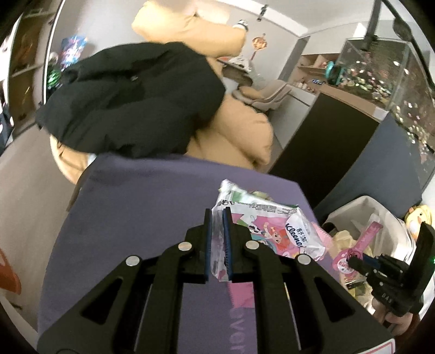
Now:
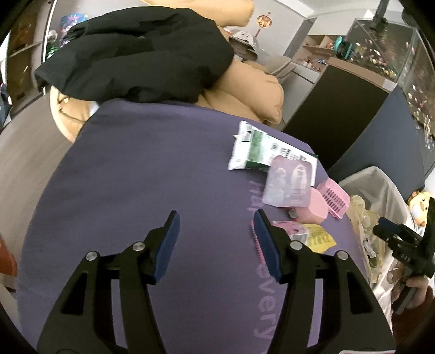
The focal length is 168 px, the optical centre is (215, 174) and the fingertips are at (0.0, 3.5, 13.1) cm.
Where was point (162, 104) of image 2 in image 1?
[153, 158]
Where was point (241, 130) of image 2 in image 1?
[222, 189]
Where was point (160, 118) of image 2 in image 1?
[150, 175]
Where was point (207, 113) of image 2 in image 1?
[195, 165]
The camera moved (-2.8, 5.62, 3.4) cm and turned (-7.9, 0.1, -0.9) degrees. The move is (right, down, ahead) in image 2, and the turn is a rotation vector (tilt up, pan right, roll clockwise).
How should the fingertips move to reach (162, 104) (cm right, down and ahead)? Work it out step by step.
Same point in image 1: (153, 158)
Lens distortion: too large to triangulate
Estimated depth: about 29.8 cm
Right of the camera: about -10.6 cm
Down from the camera: about -13.8 cm
Offset = (right, down, depth) - fingertips = (-10.6, -13.8, 29.8) - (0.0, 3.5, 13.1) = (-10.6, -17.3, 16.7) cm
Is that point where the fingertips would close? no
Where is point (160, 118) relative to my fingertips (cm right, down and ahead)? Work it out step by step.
Same point in image 1: (150, 175)
Lens distortion: too large to triangulate
Estimated depth: about 27.3 cm
Right of the camera: about -9.7 cm
Down from the camera: about -9.9 cm
Offset = (right, down, depth) - fingertips = (-9.7, -9.9, 27.3) - (0.0, 3.5, 13.1) = (-9.7, -13.4, 14.2) cm
Is that point where the fingertips would close? no
